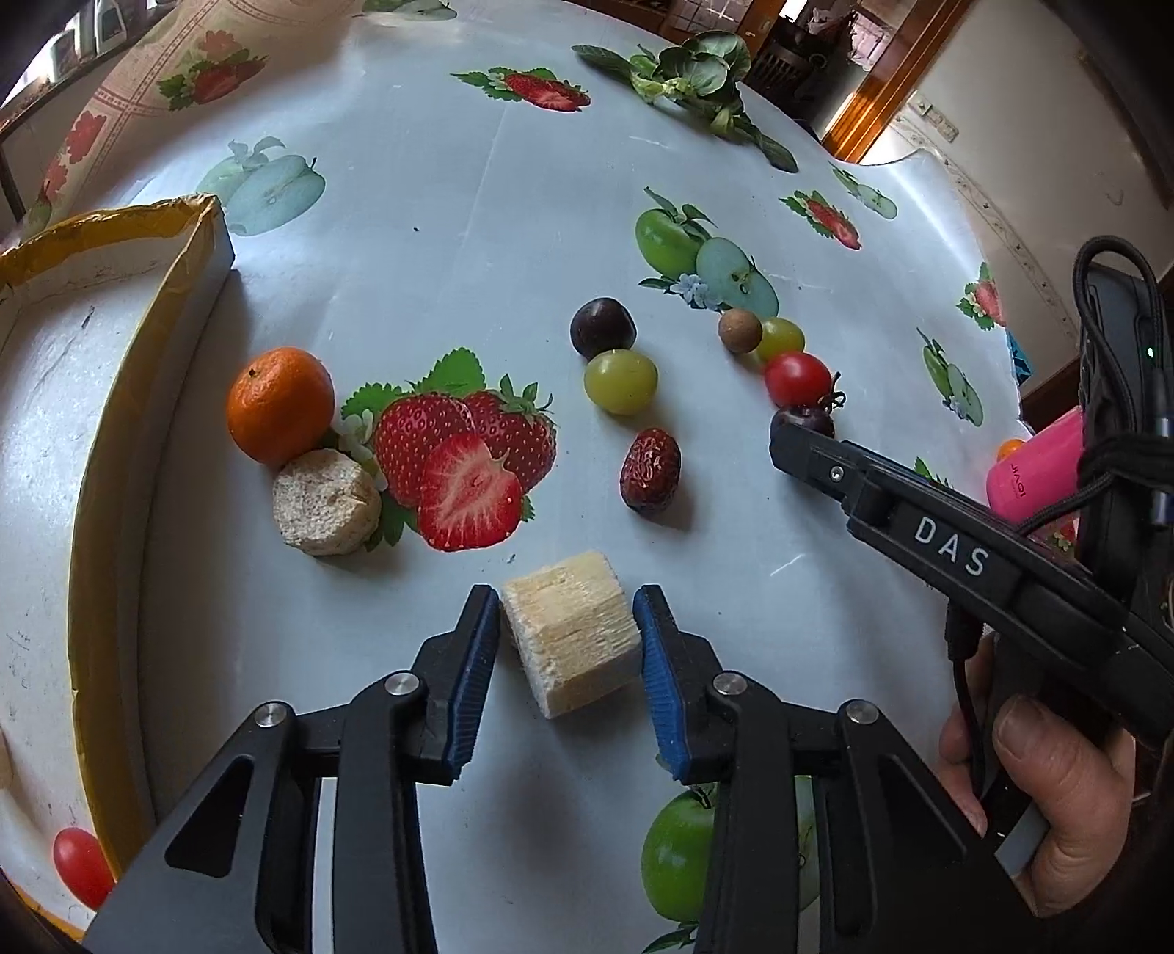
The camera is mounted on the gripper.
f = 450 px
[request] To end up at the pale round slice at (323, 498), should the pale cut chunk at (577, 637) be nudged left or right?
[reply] left
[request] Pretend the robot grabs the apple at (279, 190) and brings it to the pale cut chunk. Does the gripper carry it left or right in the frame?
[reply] right
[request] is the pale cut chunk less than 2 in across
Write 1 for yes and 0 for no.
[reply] 1
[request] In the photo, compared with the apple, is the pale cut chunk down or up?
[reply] down
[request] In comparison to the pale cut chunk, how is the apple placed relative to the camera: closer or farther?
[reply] farther
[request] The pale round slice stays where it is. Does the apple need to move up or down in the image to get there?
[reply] down
